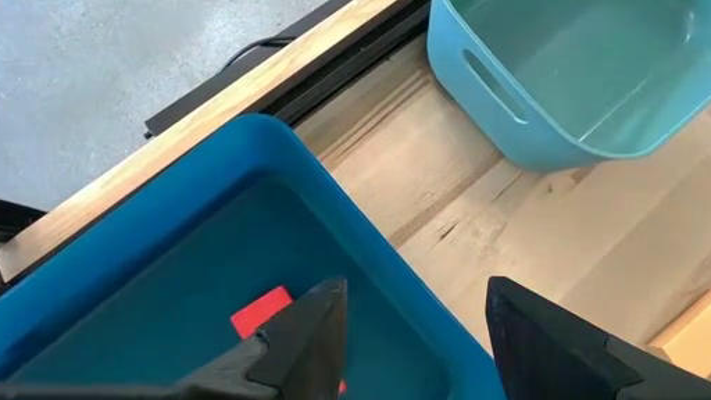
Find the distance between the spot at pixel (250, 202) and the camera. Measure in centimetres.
26.1cm.

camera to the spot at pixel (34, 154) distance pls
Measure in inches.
43.7in.

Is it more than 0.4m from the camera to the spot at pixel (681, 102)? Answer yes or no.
No.

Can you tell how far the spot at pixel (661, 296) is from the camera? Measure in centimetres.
26.3cm.

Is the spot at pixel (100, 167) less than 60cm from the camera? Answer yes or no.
No.

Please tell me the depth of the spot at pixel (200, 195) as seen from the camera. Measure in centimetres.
23.9cm.

